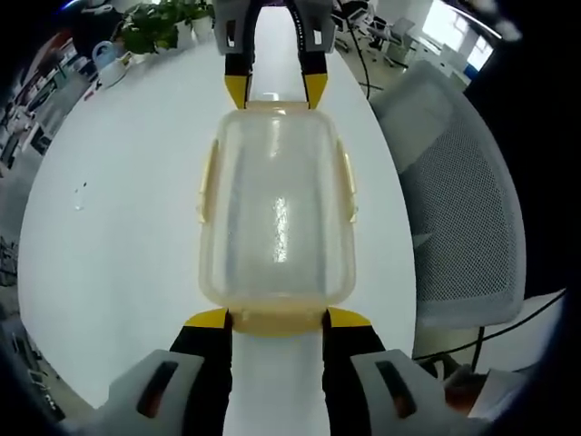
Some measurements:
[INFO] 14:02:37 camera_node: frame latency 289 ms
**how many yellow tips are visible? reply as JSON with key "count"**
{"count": 4}

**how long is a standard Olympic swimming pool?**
An Olympic swimming pool is 50 metres long.

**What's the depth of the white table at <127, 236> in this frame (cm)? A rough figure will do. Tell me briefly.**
Roughly 21cm.

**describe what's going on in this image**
A translucent plastic container is held at both ends over a white table in an office-like room.

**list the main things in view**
plastic container, white table, mesh chair, green plants, cables

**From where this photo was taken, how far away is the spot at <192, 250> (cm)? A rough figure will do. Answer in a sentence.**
Its depth is about 21cm.

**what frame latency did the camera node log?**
The camera node logged a frame latency of 289 ms.

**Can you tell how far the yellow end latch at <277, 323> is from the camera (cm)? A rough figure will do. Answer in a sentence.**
That's 11cm.

